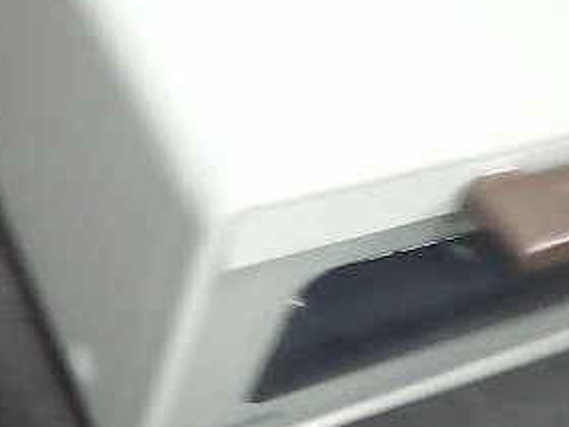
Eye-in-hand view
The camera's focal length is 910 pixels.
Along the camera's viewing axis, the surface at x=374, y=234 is 9.9 in out.
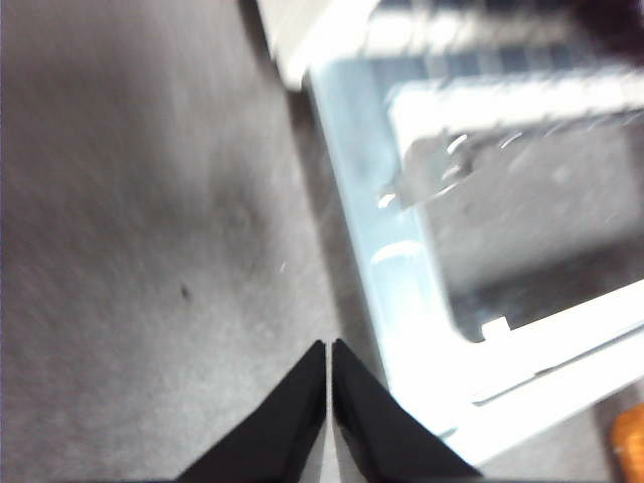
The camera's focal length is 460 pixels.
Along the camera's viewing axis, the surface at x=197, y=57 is 7.9 in out.
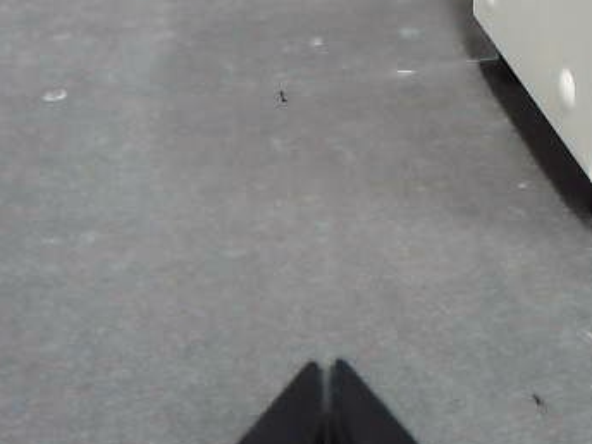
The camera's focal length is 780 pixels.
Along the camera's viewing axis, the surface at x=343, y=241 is 13.8 in out.
